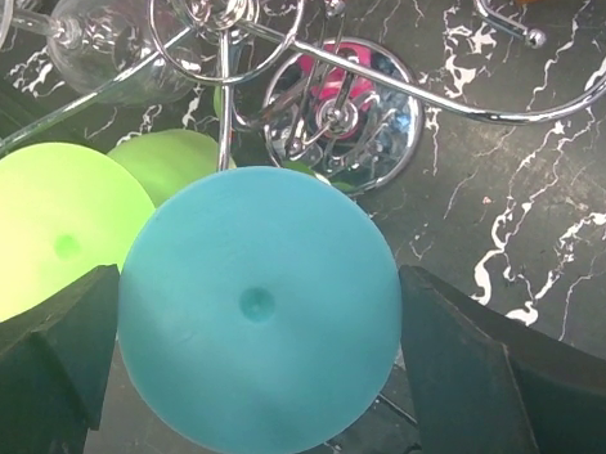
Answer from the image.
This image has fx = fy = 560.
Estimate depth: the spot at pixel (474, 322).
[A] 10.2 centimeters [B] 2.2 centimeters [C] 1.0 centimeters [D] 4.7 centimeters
A

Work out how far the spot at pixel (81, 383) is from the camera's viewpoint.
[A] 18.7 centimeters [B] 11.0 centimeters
B

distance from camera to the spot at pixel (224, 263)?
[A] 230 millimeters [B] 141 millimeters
B

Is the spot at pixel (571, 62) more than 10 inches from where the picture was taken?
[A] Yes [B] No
A

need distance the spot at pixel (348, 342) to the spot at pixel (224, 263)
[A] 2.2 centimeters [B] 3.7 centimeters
B

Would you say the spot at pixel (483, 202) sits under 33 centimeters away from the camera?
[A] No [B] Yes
A

